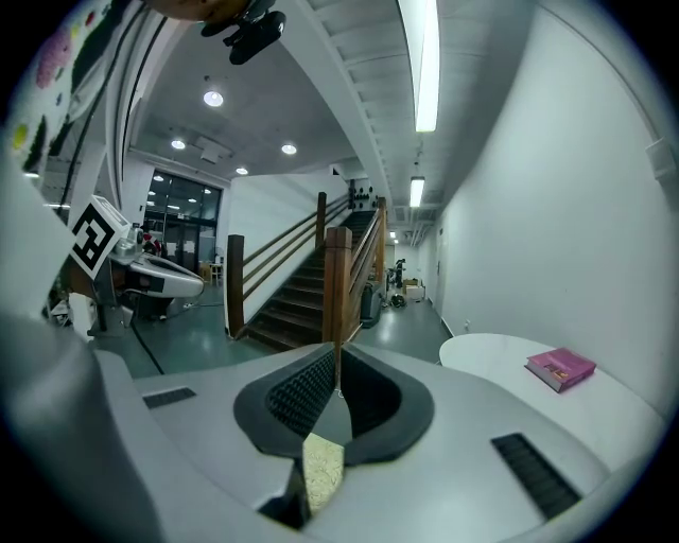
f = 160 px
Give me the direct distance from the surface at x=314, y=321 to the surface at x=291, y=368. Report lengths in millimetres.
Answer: The surface at x=314, y=321 and the surface at x=291, y=368 are 1597 millimetres apart.
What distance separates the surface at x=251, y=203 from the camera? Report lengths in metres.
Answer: The camera is separated from the surface at x=251, y=203 by 1.659 metres.
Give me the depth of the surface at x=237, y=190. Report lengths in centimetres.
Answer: The range from the camera to the surface at x=237, y=190 is 147.2 centimetres.
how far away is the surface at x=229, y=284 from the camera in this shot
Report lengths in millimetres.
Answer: The depth of the surface at x=229, y=284 is 1493 millimetres.
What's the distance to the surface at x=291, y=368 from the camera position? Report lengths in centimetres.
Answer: The surface at x=291, y=368 sits 7.4 centimetres from the camera.
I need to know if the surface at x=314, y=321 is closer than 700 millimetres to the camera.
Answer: nope
